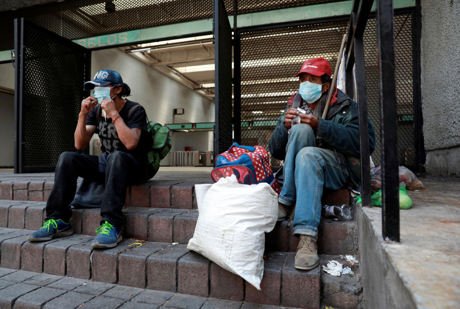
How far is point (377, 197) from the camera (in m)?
1.333
